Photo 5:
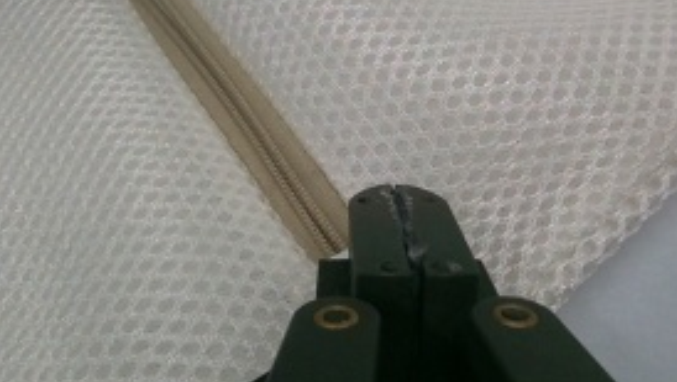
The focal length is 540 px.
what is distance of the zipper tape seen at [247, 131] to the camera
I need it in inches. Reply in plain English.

The depth is 4.8 inches.

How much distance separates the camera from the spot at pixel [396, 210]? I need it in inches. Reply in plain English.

I'd say 3.6 inches.

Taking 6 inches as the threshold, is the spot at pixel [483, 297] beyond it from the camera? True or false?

False

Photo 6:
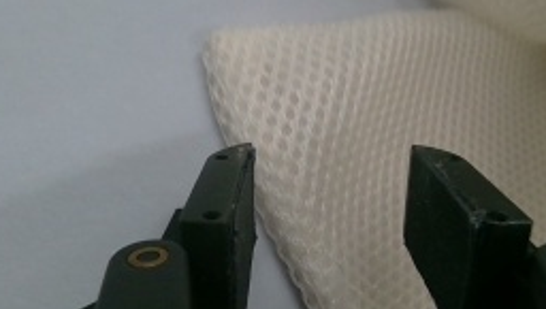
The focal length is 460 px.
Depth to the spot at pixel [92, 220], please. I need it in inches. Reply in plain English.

I'd estimate 4.2 inches.

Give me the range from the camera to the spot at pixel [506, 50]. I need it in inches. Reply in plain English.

Maybe 6.9 inches.

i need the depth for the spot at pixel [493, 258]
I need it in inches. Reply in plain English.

Its depth is about 2.8 inches.

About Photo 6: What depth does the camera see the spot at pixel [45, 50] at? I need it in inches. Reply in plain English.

Its depth is about 4.6 inches.

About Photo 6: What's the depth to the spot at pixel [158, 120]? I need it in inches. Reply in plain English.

Looks like 4.8 inches.

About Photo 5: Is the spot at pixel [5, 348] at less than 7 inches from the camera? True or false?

True

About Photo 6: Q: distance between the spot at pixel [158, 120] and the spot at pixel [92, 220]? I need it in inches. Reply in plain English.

Estimated: 1.2 inches.

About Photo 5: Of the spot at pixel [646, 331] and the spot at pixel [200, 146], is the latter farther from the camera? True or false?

True

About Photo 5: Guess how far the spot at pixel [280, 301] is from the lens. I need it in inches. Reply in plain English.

The camera is 3.7 inches from the spot at pixel [280, 301].

